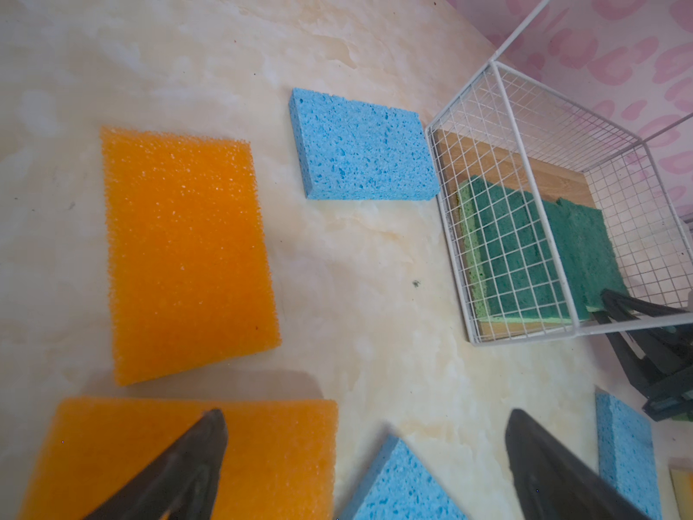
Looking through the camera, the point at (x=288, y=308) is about 18.1 centimeters away.
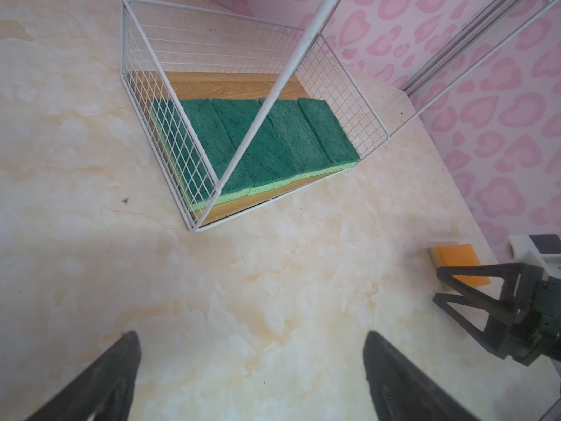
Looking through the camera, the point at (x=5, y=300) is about 13.5 centimeters away.
